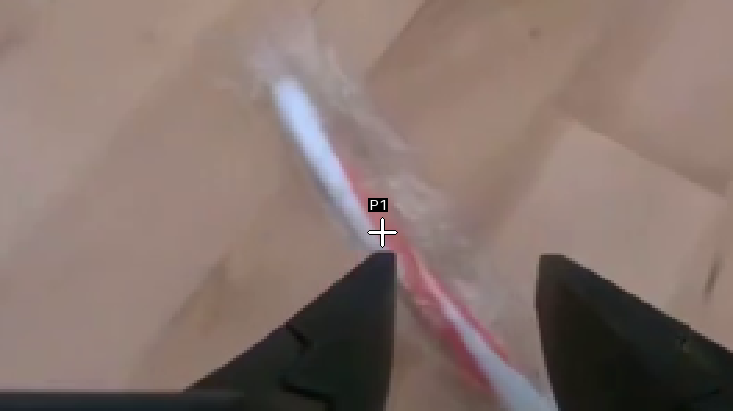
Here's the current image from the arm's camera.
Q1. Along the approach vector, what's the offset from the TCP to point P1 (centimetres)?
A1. 3cm along the approach axis.

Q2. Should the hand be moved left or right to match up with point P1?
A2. Left, no doubt.

